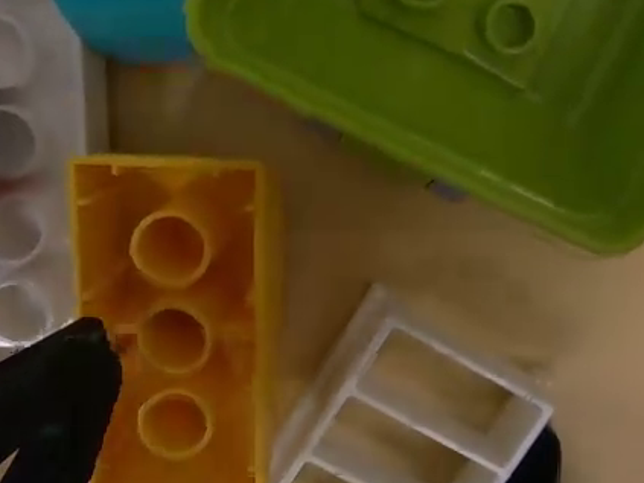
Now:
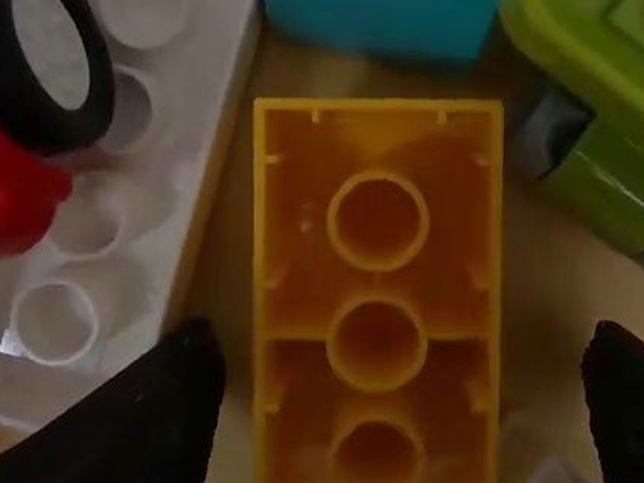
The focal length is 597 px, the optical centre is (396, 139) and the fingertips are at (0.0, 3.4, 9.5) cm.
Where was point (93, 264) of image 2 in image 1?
[32, 264]
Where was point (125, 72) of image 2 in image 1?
[2, 110]
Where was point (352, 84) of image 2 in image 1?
[191, 90]
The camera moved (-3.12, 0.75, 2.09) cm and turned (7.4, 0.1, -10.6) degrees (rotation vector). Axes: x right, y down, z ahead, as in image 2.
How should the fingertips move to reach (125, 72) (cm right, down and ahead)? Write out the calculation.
Same point in image 1: (2, 110)
Lens distortion: small
Without the rotation = (2, 110) rotated by (-7.4, -0.1, 10.6) degrees = (8, 115)
Shift in x = 8 - 125 = -117 px
Pixels from centre = 8 - 396 = -388 px
Depth = (focal length × move right - pixels from centre × move ahead) / shift = (597 × (-3.12) - (-388) × 2.09) / (-117) = (-1862.64 - (-810.92)) / (-117) = -1051.72 / (-117) = 9.0 cm
Right of the camera = (x - centre x) × depth / focal length = (125 - 396) × 9.0 / 597 = -4.1 cm
Down from the camera = (y - centre y) × depth / focal length = (72 - 139) × 9.0 / 597 = -1.0 cm
From the fingertips = (right, down, depth) - fingertips = (-4.1, -1.0, 9.0) - (0.0, 3.4, 9.5) = (-4.1, -4.4, -0.5) cm
Is that point where the fingertips would close? no
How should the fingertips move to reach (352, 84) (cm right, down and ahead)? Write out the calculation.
Same point in image 1: (191, 90)
Lens distortion: small
Without the rotation = (191, 90) rotated by (-7.4, -0.1, 10.6) degrees = (196, 130)
Shift in x = 196 - 352 = -156 px
Pixels from centre = 196 - 396 = -200 px
Depth = (focal length × move right - pixels from centre × move ahead) / shift = (597 × (-3.12) - (-200) × 2.09) / (-156) = (-1862.64 - (-418)) / (-156) = -1444.64 / (-156) = 9.3 cm
Right of the camera = (x - centre x) × depth / focal length = (352 - 396) × 9.3 / 597 = -0.7 cm
Down from the camera = (y - centre y) × depth / focal length = (84 - 139) × 9.3 / 597 = -0.9 cm
From the fingertips = (right, down, depth) - fingertips = (-0.7, -0.9, 9.3) - (0.0, 3.4, 9.5) = (-0.7, -4.3, -0.2) cm
Is that point where the fingertips would close? no
